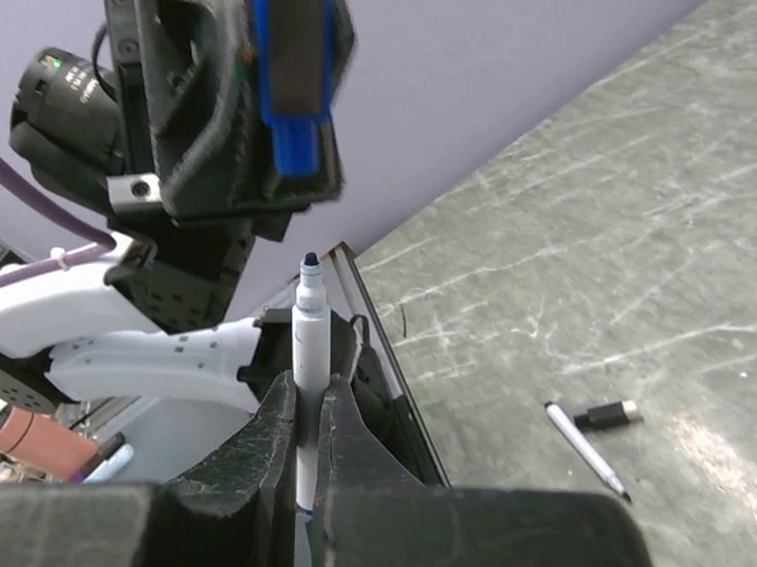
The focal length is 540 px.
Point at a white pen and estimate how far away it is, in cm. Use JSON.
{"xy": [559, 418], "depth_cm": 38.3}
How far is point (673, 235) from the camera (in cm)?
42.2
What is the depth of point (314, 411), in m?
0.127
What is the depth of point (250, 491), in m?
0.072
